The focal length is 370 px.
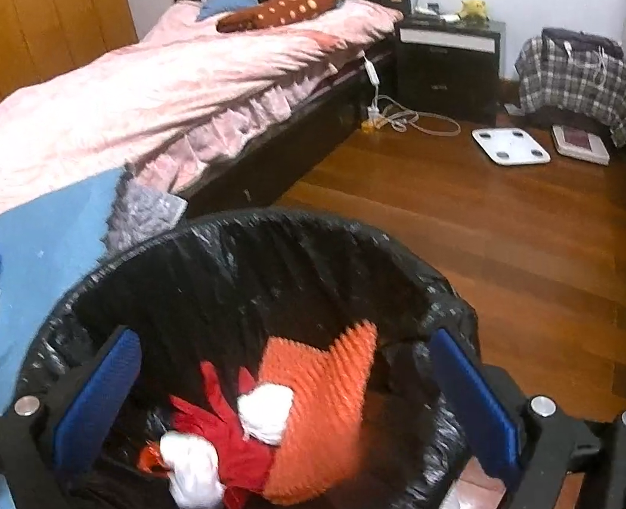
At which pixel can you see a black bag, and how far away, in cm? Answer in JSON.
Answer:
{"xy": [177, 257], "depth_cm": 34.6}

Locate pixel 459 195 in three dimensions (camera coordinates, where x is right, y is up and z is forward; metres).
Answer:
(0.501, 0.193, 1.168)

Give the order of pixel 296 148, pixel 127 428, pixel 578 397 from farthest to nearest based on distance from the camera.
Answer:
pixel 296 148 > pixel 578 397 > pixel 127 428

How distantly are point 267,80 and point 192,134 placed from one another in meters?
0.33

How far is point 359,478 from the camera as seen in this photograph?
0.601 feet

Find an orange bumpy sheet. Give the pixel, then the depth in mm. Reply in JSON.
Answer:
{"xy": [315, 412], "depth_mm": 259}

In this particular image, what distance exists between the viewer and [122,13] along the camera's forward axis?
2.65 m

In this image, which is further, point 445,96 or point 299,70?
point 445,96

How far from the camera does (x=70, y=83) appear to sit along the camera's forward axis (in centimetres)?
133.6

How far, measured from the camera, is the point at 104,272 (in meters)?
0.31

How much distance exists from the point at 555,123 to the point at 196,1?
8.232ft

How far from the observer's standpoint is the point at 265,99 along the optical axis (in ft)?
3.55

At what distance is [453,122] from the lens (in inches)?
61.80

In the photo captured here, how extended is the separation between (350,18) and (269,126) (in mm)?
768

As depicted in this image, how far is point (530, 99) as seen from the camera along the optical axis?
1367mm

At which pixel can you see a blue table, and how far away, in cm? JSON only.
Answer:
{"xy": [45, 246], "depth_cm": 39.1}

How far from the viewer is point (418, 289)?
249 millimetres

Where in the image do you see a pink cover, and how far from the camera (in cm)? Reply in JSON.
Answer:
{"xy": [177, 91], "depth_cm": 86.0}

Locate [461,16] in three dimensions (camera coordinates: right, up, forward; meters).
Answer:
(0.762, 1.154, 1.421)

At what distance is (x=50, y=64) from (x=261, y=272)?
3.41 metres

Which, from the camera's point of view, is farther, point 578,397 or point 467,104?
point 467,104
